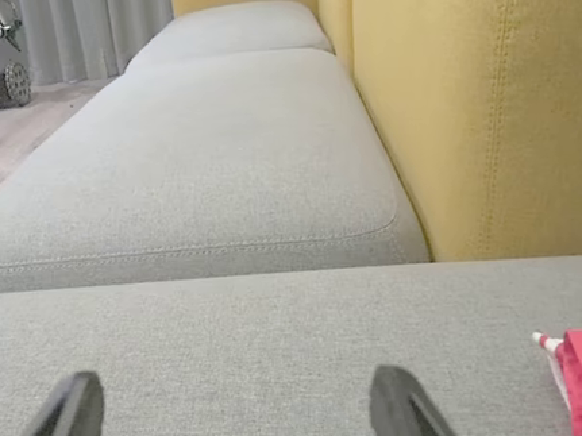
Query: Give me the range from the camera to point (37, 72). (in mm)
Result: 3841 millimeters
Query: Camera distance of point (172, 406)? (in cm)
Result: 34.5 centimeters
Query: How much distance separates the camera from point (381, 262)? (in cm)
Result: 68.7 centimeters
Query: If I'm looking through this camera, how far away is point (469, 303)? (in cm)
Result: 44.4 centimeters
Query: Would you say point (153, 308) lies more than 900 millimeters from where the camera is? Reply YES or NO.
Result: NO
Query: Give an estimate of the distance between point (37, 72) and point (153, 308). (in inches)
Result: 147.2 inches
